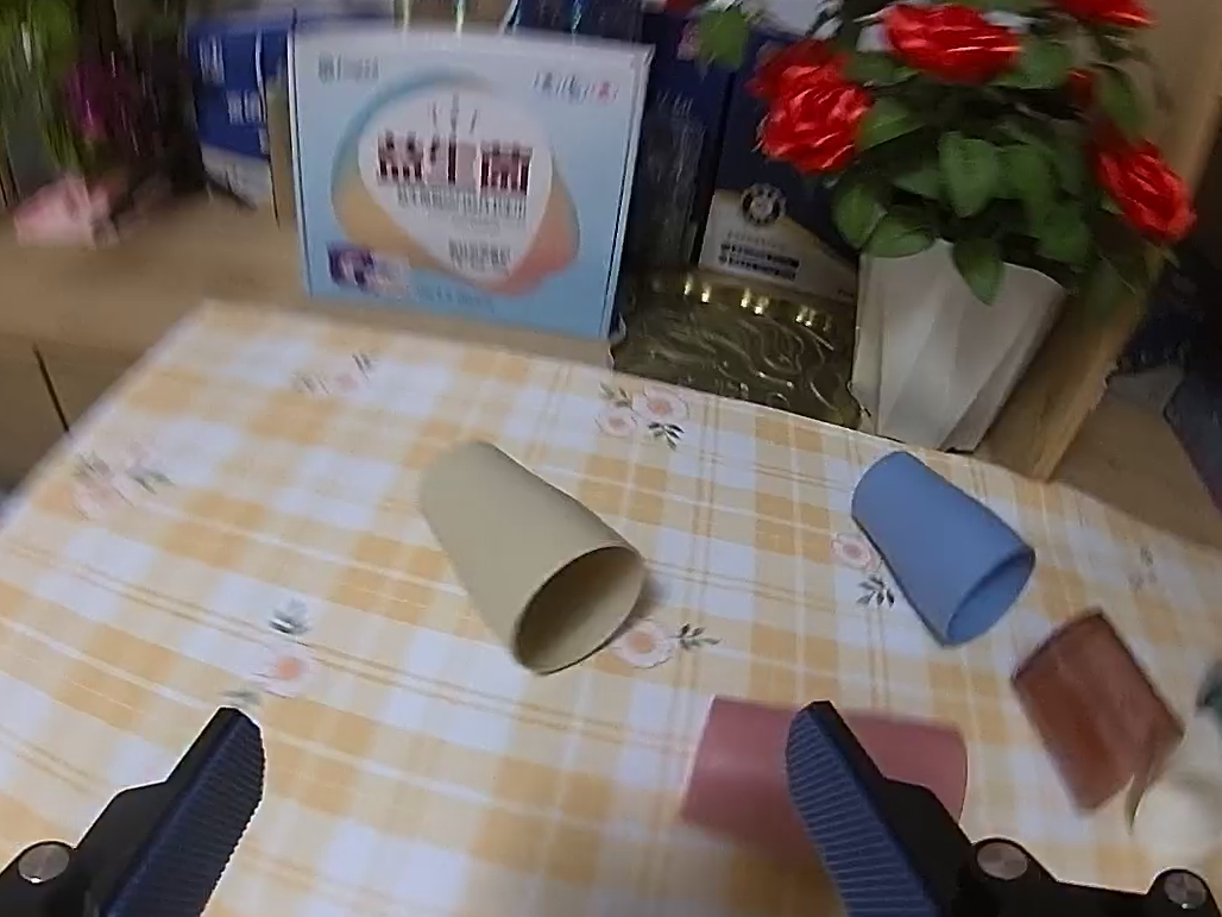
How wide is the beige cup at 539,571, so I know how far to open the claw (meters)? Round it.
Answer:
0.06
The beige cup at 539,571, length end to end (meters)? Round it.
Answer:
0.13
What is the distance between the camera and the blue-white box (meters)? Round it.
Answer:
0.52
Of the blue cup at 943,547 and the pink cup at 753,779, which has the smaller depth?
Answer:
pink cup
